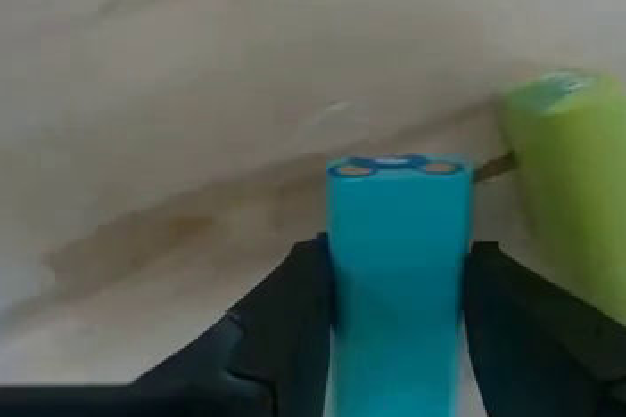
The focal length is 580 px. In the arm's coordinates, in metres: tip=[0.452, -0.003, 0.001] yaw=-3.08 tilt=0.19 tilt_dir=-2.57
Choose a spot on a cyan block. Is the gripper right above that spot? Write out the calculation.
Cyan block: pixel (393, 241)
Going straight down, the gripper lands at: (399, 266)
Offset right in the image ≈ -0.004 m
Offset up in the image ≈ 0.010 m
Image right, in the arm's axes = (cos(yaw), sin(yaw)) = (cos(-3.08), sin(-3.08)) = (-0.998, -0.062)
Image up, in the arm's axes = (-sin(yaw), cos(yaw)) = (0.062, -0.998)
Move = offset right · image right + offset up · image up = -0.004 · (-0.998, -0.062) + 0.010 · (0.062, -0.998) = (0.005, -0.010) m
Goal = tip + move = (0.452, -0.003) + (0.005, -0.010) = (0.457, -0.013) m
Distance to move = √(0.005² + (-0.010)²) = 0.011 m
Lined up (within 0.02 m)? 0.011 < 0.02, so yes
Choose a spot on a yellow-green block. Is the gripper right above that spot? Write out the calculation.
Yellow-green block: pixel (591, 196)
Going straight down, the gripper lands at: (399, 266)
Offset right in the image ≈ 0.028 m
Offset up in the image ≈ 0.017 m
Image right, in the arm's axes = (cos(yaw), sin(yaw)) = (cos(-3.08), sin(-3.08)) = (-0.998, -0.062)
Image up, in the arm's axes = (-sin(yaw), cos(yaw)) = (0.062, -0.998)
Move = offset right · image right + offset up · image up = 0.028 · (-0.998, -0.062) + 0.017 · (0.062, -0.998) = (-0.027, -0.019) m
Goal = tip + move = (0.452, -0.003) + (-0.027, -0.019) = (0.425, -0.022) m
Distance to move = √((-0.027)² + (-0.019)²) = 0.033 m
Lined up (within 0.02 m)? 0.033 ≥ 0.02, so no
